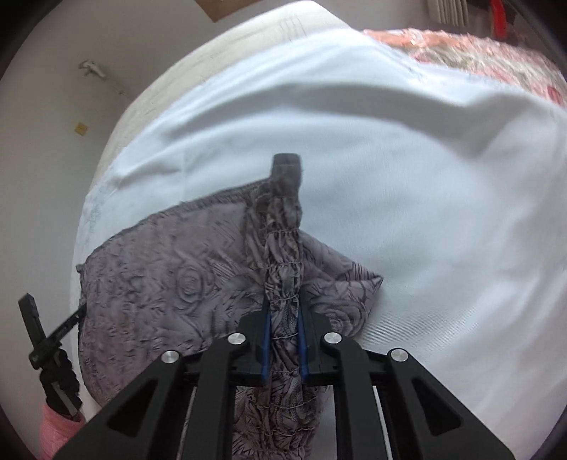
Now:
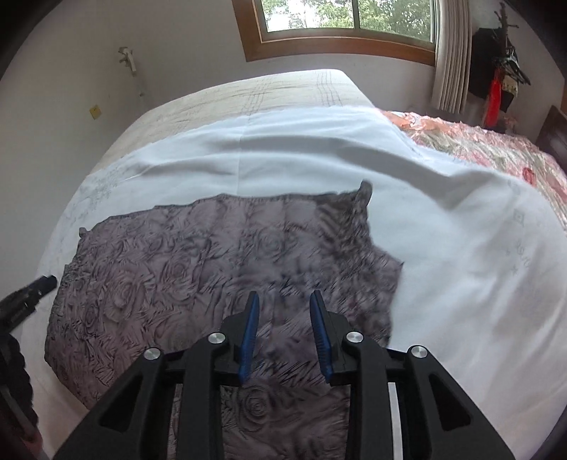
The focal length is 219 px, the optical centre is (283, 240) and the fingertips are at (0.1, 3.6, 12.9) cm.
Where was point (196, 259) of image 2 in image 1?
[135, 305]
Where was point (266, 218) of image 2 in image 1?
[186, 243]
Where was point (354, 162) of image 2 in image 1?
[318, 109]
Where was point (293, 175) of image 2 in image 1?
[238, 153]
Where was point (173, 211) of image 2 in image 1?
[122, 241]
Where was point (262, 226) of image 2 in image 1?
[180, 258]
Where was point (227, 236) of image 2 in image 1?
[154, 274]
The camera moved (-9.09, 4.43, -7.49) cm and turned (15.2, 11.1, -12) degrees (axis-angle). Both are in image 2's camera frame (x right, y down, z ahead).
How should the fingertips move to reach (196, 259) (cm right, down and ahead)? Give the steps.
Same point in image 1: (135, 305)
Lens distortion: too large to triangulate
Estimated depth: about 18.5 cm
Right of the camera: about -7.8 cm
Down from the camera: about 1.7 cm
From the fingertips = (right, down, depth) - fingertips = (-7.8, 1.7, 18.5) - (0.1, 3.6, 12.9) = (-7.9, -1.9, 5.6) cm
Between the fingers? no
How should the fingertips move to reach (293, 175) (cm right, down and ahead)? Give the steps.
Same point in image 1: (238, 153)
Lens distortion: small
Corrected for the turn = (238, 153) rotated by (-15.2, -11.1, 12) degrees = (210, 201)
Shift in x = 210 - 293 = -83 px
Pixels from centre = 210 - 283 = -73 px
Depth = (focal length * move right - pixels from centre * move ahead) / shift = (219 * (-9.09) - (-73) * (-7.49)) / (-83) = (-1990.71 - 546.77) / (-83) = -2537.48 / (-83) = 30.6 cm
Right of the camera: about 1.5 cm
Down from the camera: about -9.3 cm
From the fingertips = (right, down, depth) - fingertips = (1.5, -9.3, 30.6) - (0.1, 3.6, 12.9) = (1.4, -12.9, 17.7) cm
Between the fingers? no
